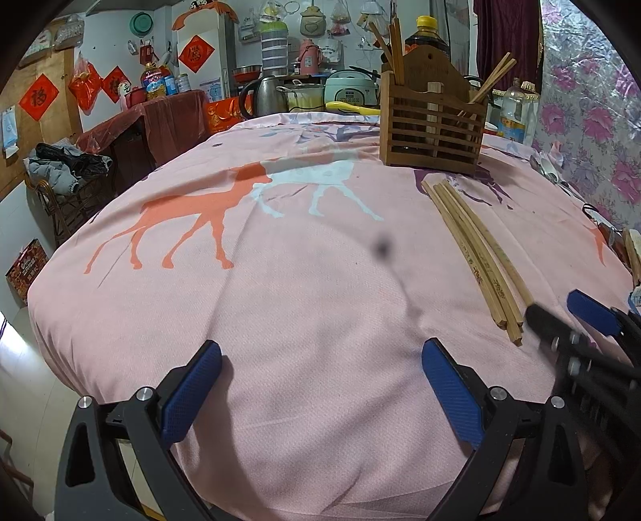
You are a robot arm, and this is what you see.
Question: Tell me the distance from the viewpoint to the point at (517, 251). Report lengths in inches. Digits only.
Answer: 6.7

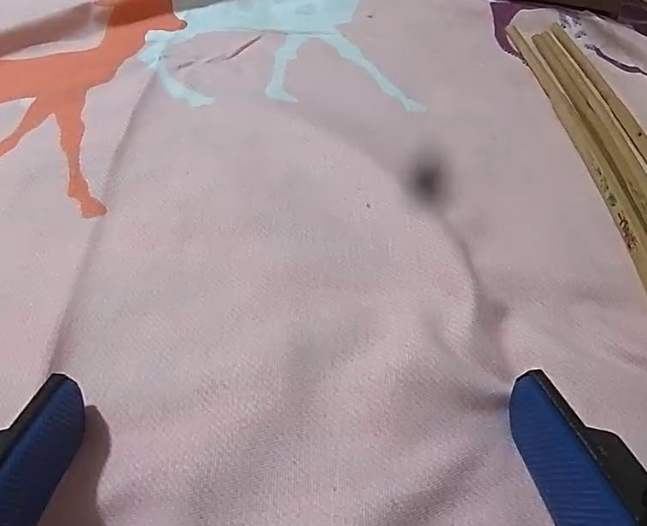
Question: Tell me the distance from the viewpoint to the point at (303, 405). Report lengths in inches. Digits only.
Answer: 4.5

